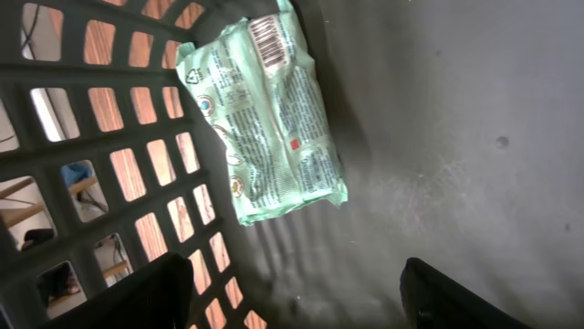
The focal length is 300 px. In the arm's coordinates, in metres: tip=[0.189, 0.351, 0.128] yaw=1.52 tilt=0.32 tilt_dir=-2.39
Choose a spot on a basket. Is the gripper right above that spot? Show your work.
Basket: at (55, 78)
Where the gripper would land: (321, 197)
Offset right in the image: about -0.101 m
Offset up in the image: about 0.061 m
Image right, in the arm's axes = (cos(yaw), sin(yaw)) = (cos(1.52), sin(1.52)) = (0.051, 0.999)
Image up, in the arm's axes = (-sin(yaw), cos(yaw)) = (-0.999, 0.051)
Move = offset right * image right + offset up * image up = -0.101 * (0.051, 0.999) + 0.061 * (-0.999, 0.051) = (-0.066, -0.098) m
Target = tip + move = (0.189, 0.351) + (-0.066, -0.098) = (0.123, 0.253) m
Distance to move = sqrt((-0.066)^2 + (-0.098)^2) = 0.118 m
Lined up (within 0.02 m)? 0.118 >= 0.02, so no
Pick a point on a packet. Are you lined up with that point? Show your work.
Packet: at (273, 119)
Where the gripper would land: (321, 197)
Offset right in the image: about -0.031 m
Offset up in the image: about 0.040 m
Image right, in the arm's axes = (cos(yaw), sin(yaw)) = (cos(1.52), sin(1.52)) = (0.051, 0.999)
Image up, in the arm's axes = (-sin(yaw), cos(yaw)) = (-0.999, 0.051)
Move = offset right * image right + offset up * image up = -0.031 * (0.051, 0.999) + 0.040 * (-0.999, 0.051) = (-0.042, -0.029) m
Target = tip + move = (0.189, 0.351) + (-0.042, -0.029) = (0.147, 0.322) m
Distance to move = sqrt((-0.042)^2 + (-0.029)^2) = 0.051 m
Lined up (within 0.02 m)? 0.051 >= 0.02, so no
